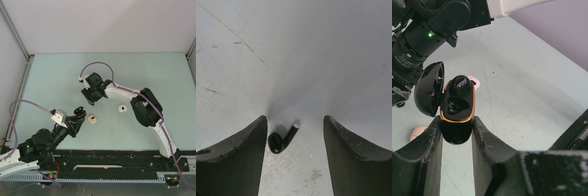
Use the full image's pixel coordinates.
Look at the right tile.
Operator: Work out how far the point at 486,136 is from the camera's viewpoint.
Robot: About 10.0 cm.
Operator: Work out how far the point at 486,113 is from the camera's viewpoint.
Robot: About 43.4 cm.
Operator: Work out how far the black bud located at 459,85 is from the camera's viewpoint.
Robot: About 12.6 cm.
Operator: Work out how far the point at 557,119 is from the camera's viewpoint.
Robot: About 50.7 cm.
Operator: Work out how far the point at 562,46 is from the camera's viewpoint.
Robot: About 80.0 cm.
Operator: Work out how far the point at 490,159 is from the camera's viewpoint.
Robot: About 6.4 cm.
